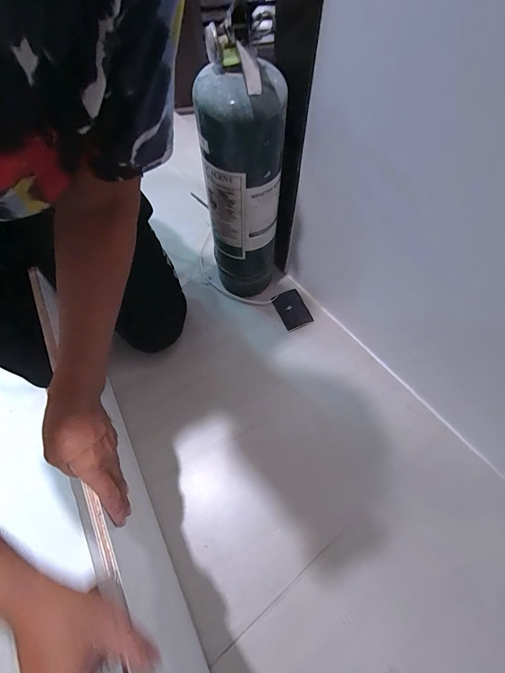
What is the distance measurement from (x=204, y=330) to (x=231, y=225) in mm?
239

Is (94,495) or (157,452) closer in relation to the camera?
(94,495)

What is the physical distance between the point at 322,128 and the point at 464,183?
0.246 metres

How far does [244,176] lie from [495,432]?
575 millimetres

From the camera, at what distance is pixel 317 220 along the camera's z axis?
1.964 ft

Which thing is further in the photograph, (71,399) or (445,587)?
(445,587)

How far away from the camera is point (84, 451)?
350 millimetres

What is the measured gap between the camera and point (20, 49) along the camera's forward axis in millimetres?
183

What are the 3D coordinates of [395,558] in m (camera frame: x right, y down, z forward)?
(0.230, 0.357, 0.518)

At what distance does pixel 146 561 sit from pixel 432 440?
53.9 centimetres

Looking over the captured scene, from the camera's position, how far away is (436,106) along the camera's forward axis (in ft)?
0.910

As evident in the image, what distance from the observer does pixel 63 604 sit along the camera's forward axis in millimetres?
272

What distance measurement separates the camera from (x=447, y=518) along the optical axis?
52.2cm

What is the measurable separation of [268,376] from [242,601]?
38.4 centimetres

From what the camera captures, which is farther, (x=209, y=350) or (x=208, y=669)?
(x=209, y=350)

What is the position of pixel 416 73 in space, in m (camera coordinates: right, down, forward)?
(0.146, -0.235, 0.292)

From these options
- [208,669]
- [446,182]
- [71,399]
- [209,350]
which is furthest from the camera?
[209,350]

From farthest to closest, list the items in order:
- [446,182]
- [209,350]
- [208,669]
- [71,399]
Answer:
[209,350] > [208,669] > [71,399] > [446,182]

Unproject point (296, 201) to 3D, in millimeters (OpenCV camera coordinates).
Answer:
(82, -252, 605)

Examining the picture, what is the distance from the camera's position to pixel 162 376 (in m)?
0.650

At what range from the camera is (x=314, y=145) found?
0.489 metres

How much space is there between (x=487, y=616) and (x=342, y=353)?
0.465 metres

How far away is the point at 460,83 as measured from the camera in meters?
0.242
